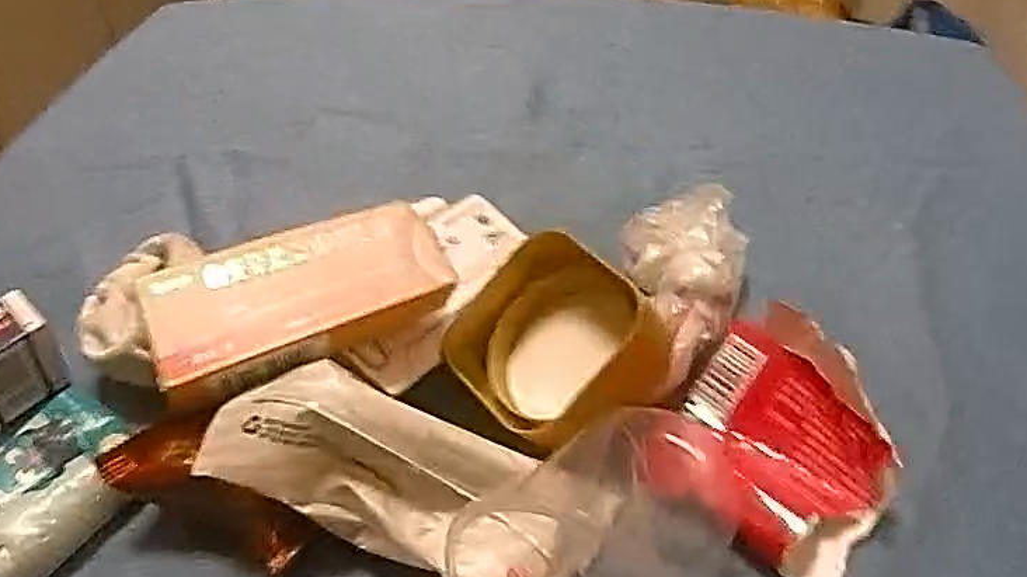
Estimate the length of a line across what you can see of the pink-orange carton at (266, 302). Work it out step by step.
Physical size ≈ 10.7 cm
Edges: (151, 354), (431, 230)
Size in the image = √((431 - 151)² + (354 - 230)²) = 306 px
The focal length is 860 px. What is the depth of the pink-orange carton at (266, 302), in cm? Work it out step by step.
Distance from the camera = focal length · physical size / size in the image = 860 · 10.7 / 306 = 30.1 cm
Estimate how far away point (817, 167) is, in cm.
45.1
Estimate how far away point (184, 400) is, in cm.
26.8
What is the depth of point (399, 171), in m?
0.443
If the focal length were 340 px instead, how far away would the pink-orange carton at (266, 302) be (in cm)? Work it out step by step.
Distance from the camera = focal length · physical size / size in the image = 340 · 10.7 / 306 = 11.9 cm
